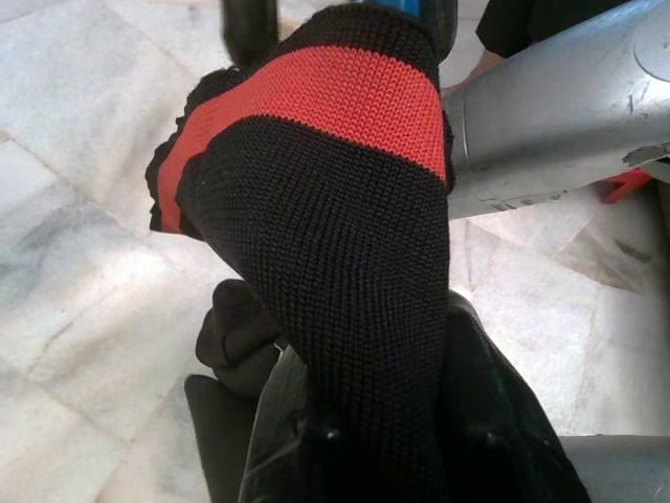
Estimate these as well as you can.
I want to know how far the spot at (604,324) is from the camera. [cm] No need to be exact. 90 centimetres
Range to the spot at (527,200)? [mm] 246 millimetres
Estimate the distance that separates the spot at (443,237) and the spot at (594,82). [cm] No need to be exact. 17 centimetres
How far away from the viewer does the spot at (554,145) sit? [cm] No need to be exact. 20 centimetres
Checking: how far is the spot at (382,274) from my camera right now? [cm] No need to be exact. 6 centimetres
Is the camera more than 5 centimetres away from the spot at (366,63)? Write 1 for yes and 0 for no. 1
